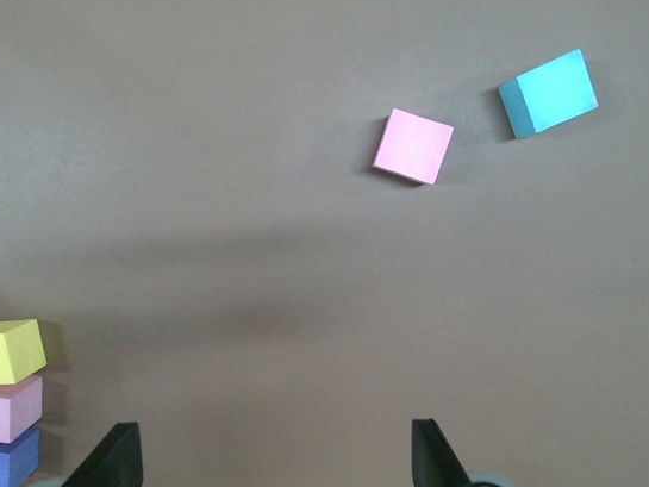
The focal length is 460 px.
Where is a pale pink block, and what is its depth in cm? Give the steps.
Pixel: (415, 142)
Edges: (382, 136), (443, 157)
Span in the image = sqrt((443 - 382)**2 + (157 - 136)**2) = 65 px
Physical span ~ 6.3 cm
Depth = focal length * physical span / span in the image = 460 * 6.3 / 65 = 44.6 cm
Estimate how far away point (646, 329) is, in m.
0.523
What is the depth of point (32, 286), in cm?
58.3
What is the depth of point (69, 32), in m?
0.521
